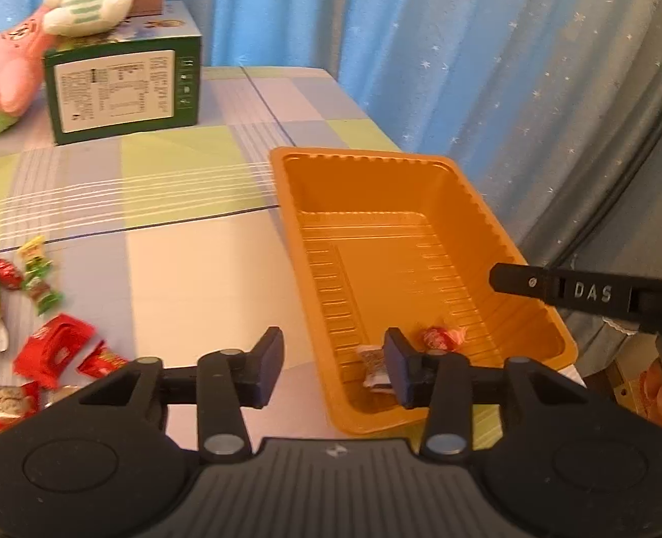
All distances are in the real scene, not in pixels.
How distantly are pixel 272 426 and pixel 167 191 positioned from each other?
0.264 meters

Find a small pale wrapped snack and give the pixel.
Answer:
[374, 364]

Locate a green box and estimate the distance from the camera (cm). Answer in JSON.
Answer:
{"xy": [122, 90], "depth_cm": 37.6}

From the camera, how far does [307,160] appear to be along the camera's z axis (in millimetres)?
363

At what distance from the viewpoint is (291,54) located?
2.347 ft

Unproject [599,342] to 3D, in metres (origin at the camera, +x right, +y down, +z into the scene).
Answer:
(0.916, 0.270, 1.051)

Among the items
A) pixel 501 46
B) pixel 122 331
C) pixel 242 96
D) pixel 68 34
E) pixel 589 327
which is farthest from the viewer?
pixel 589 327

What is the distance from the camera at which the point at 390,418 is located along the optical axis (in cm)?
20.7

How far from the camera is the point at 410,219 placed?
1.415 feet

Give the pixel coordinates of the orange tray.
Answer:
(294, 206)

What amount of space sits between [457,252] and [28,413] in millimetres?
417

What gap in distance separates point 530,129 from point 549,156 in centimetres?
9.7

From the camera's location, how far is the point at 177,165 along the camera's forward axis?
40.4 cm

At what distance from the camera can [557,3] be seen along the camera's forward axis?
2.021 feet

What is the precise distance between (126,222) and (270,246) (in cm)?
14.8

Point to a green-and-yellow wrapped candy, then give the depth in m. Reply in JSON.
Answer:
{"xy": [41, 274], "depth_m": 0.263}

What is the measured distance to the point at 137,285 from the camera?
0.974ft

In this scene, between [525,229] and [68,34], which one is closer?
[68,34]

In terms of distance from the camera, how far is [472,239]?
37.4 centimetres

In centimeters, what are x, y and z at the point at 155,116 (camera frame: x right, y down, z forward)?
(-22.7, -19.2, 42.4)

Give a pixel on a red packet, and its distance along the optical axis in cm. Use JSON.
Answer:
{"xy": [55, 346], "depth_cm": 21.9}

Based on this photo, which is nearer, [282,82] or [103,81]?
[103,81]

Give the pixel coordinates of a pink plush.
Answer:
(2, 79)
